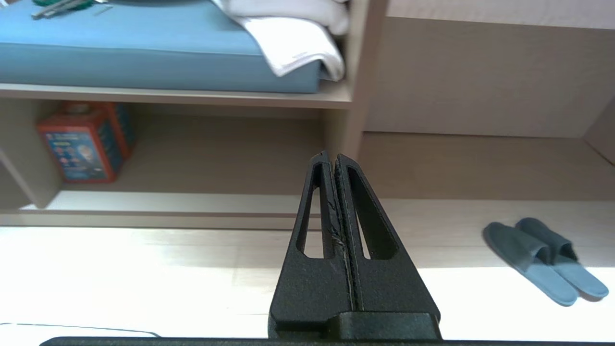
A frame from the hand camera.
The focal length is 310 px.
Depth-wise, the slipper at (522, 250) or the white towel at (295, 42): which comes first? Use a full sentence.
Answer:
In this photo, of the slipper at (522, 250) and the white towel at (295, 42), the one closer to the camera is the white towel.
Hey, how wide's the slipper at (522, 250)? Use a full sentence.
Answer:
From the image, the width of the slipper at (522, 250) is estimated at 0.105 m.
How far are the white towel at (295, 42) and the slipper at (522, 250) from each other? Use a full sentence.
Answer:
The distance from the white towel at (295, 42) to the slipper at (522, 250) is 0.819 m.
